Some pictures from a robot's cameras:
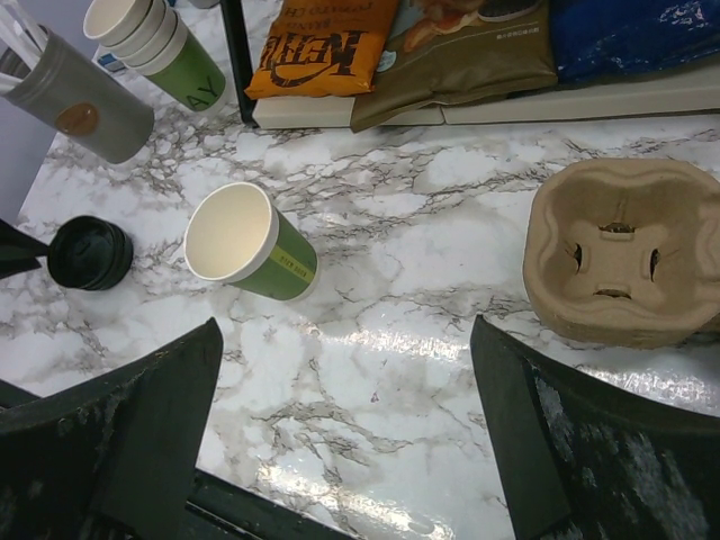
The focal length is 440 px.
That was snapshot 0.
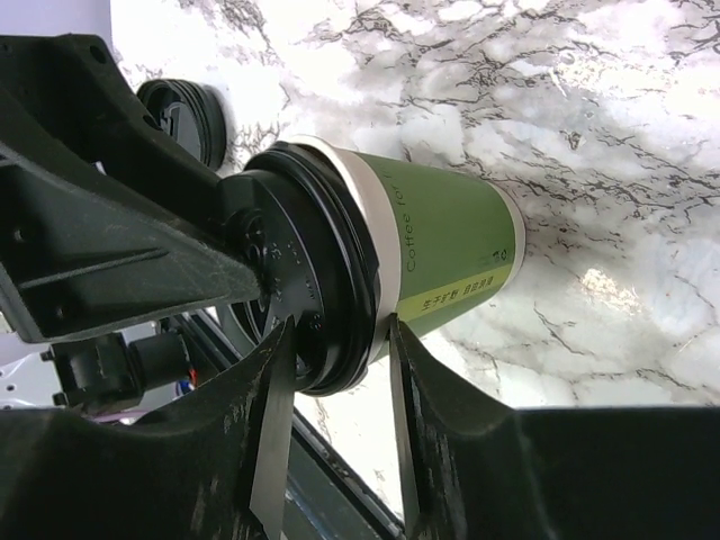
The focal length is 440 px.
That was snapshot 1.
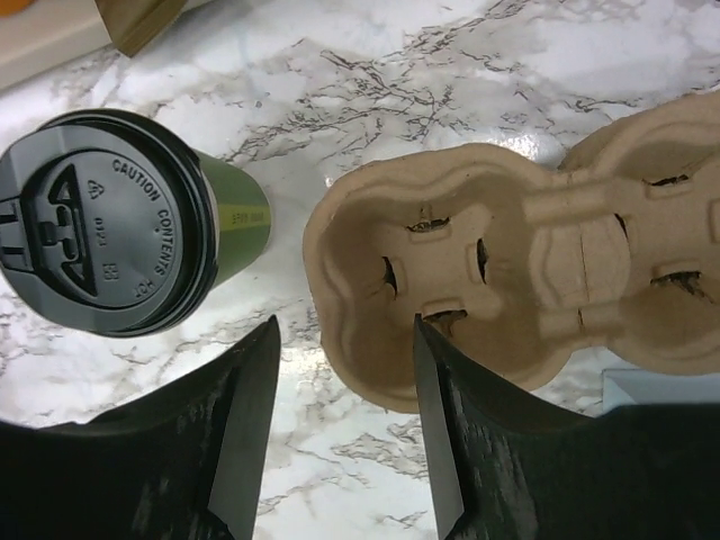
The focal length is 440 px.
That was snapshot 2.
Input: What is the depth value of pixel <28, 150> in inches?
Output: About 6.2 inches.
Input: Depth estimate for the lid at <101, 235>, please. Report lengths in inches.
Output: About 6.5 inches.
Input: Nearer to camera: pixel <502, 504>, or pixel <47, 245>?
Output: Pixel <502, 504>.
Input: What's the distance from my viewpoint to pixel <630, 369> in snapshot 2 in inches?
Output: About 10.1 inches.
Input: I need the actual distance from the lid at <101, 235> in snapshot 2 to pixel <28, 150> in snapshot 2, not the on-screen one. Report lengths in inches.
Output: About 1.5 inches.
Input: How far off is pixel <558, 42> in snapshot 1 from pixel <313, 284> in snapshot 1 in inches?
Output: About 5.8 inches.
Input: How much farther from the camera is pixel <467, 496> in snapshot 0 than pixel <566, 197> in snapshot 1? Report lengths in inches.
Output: 5.2 inches.
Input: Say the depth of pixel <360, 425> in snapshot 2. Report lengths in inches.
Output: About 11.4 inches.
